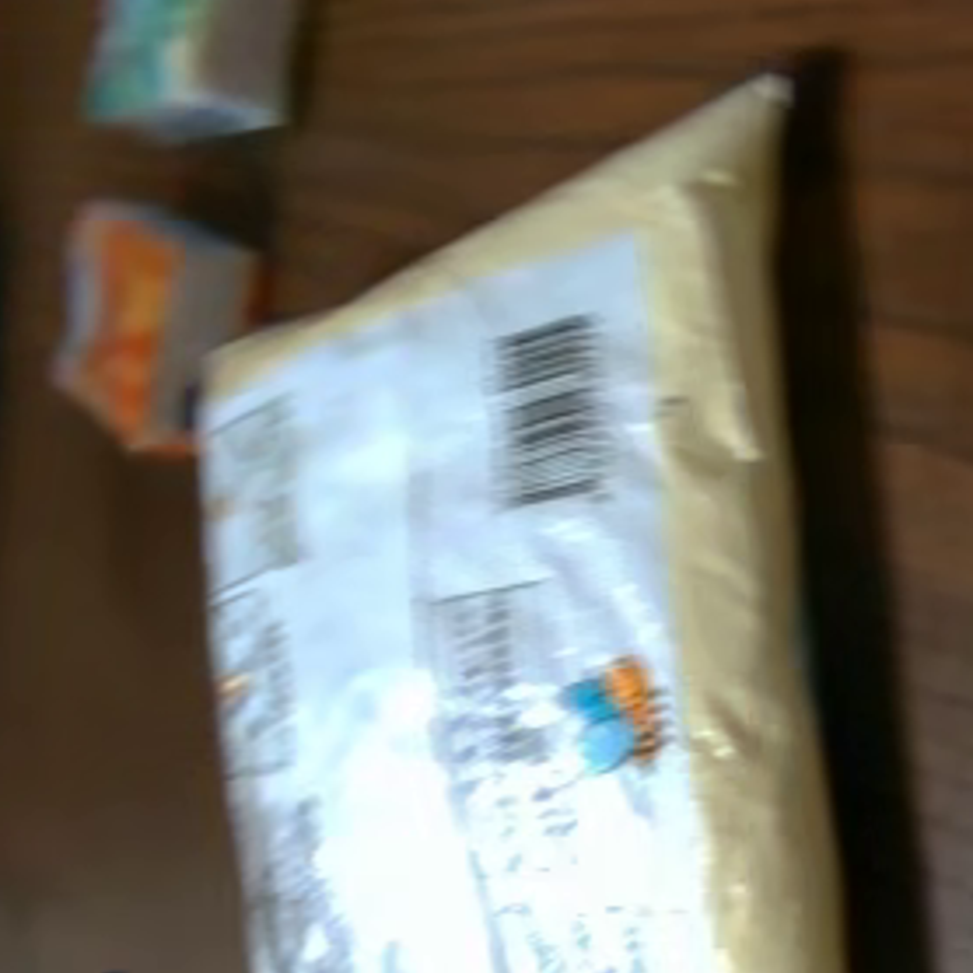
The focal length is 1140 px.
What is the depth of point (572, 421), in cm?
15.3
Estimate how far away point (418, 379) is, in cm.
17.1
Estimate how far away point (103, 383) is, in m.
0.299
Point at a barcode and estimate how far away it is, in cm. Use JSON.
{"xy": [544, 358], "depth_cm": 15.7}
